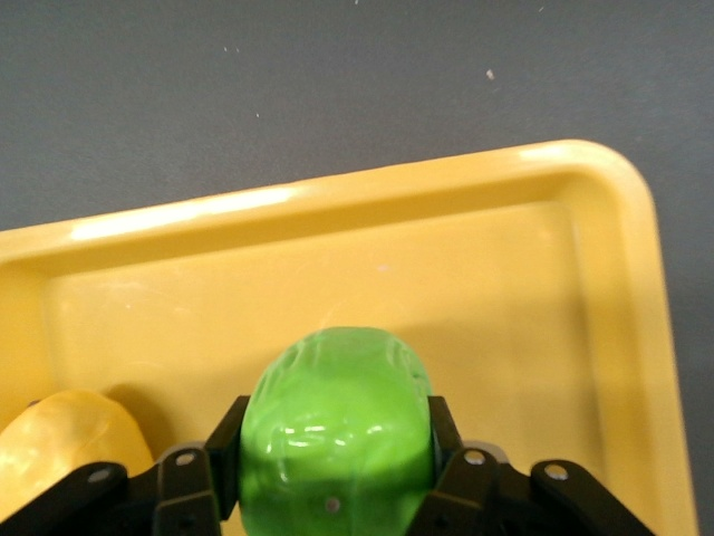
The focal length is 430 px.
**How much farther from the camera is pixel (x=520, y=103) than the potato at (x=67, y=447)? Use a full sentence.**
From the viewpoint, pixel (x=520, y=103) is farther than the potato at (x=67, y=447) by approximately 48 mm.

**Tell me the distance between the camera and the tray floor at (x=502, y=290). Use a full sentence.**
The tray floor at (x=502, y=290) lies at roughly 220 mm from the camera.

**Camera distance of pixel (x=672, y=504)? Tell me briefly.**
The z-distance from the camera to pixel (x=672, y=504) is 194 mm.

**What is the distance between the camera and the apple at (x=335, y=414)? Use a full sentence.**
From the lens, the apple at (x=335, y=414) is about 127 mm away.

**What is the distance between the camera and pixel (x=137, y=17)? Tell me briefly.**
The scene depth at pixel (x=137, y=17) is 227 mm.

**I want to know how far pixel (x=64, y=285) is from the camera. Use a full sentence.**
Relative to the camera, pixel (x=64, y=285) sits at a depth of 231 mm.

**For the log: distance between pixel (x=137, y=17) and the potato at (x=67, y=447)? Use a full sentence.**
A string stretched from pixel (x=137, y=17) to the potato at (x=67, y=447) would measure 213 mm.

